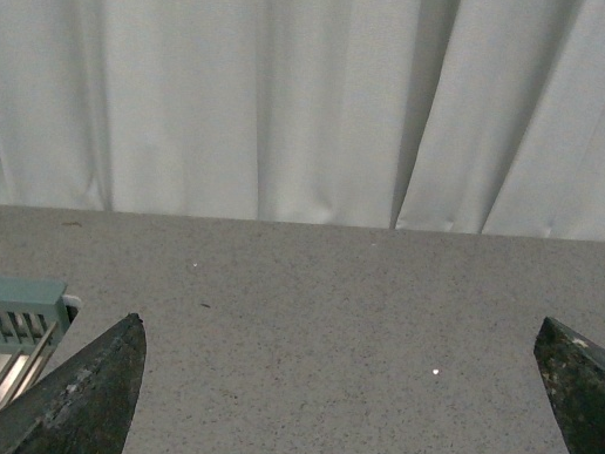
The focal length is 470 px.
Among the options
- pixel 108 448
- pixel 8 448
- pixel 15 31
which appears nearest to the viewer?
pixel 8 448

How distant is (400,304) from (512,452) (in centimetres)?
19.2

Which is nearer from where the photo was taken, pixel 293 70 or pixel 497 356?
pixel 497 356

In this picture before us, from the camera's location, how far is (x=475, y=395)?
17.01 inches

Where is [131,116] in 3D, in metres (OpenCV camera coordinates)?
(-0.216, -0.139, 0.592)

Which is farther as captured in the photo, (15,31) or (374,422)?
(15,31)

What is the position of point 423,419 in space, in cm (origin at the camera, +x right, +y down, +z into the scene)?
(10.6, 16.9, 40.4)

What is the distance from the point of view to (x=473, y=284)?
579mm

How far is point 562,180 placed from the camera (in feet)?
2.04

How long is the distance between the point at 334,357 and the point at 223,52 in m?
0.36

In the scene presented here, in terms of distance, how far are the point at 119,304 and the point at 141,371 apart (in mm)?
444

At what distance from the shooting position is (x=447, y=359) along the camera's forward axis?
468 millimetres

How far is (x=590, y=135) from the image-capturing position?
23.12 inches

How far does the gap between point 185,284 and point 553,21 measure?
1.694 ft

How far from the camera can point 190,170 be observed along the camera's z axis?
630mm

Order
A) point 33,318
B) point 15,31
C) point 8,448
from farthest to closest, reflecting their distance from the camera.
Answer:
point 15,31 → point 33,318 → point 8,448

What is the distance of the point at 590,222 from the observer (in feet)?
2.21

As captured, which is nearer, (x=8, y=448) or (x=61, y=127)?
(x=8, y=448)

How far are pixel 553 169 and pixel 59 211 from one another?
670mm

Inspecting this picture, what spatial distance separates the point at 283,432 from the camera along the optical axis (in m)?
0.38

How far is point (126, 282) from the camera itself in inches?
21.03

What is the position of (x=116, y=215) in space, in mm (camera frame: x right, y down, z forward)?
(-261, -16, 653)

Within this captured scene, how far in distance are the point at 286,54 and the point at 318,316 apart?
30.7 centimetres
